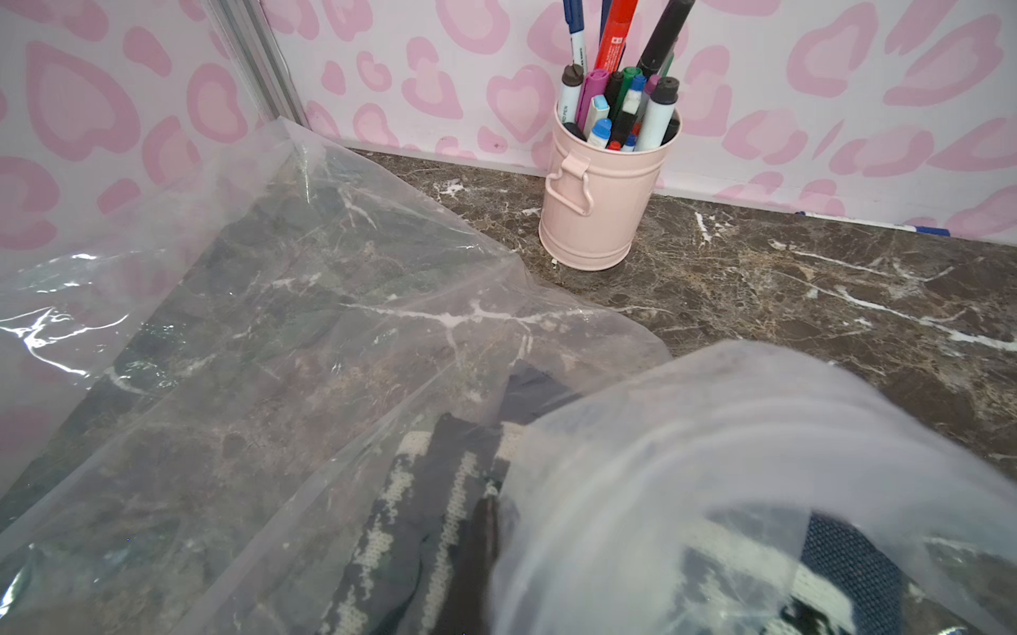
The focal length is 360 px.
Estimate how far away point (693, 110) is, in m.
0.35
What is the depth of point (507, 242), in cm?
35.2
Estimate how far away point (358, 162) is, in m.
0.42
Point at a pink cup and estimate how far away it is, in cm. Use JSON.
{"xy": [598, 183], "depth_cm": 25.7}
